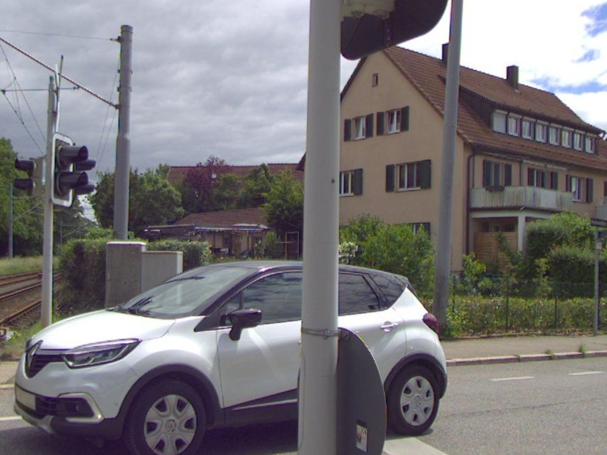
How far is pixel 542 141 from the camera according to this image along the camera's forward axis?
3902 centimetres

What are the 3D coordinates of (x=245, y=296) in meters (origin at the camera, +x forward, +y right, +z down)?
(5.53, -0.47, 0.53)

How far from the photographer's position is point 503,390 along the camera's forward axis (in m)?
8.58

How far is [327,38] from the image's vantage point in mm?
2822

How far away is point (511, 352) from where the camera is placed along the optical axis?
43.9 ft

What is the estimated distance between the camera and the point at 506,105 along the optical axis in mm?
37178

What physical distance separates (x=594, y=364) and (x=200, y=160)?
53374 millimetres

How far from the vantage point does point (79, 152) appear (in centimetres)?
1038

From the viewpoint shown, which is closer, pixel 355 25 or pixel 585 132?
pixel 355 25

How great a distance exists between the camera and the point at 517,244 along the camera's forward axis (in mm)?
31699

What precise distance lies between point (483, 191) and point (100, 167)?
35367mm

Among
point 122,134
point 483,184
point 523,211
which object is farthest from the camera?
point 523,211

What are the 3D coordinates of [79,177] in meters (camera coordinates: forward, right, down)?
(10.42, -3.49, -0.76)

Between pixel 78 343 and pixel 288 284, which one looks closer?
pixel 288 284

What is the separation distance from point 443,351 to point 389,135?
29619 mm

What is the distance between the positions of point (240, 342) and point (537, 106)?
122 ft

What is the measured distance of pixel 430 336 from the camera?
6842 mm

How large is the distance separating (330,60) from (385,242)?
2340cm

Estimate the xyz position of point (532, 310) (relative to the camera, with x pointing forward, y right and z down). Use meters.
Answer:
(18.65, 5.68, 2.04)

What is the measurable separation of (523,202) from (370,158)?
8.13m

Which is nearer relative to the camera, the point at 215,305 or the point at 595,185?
the point at 215,305

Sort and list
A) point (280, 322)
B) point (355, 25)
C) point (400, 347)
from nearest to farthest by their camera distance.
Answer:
point (355, 25), point (280, 322), point (400, 347)

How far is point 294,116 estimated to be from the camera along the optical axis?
2.75 meters
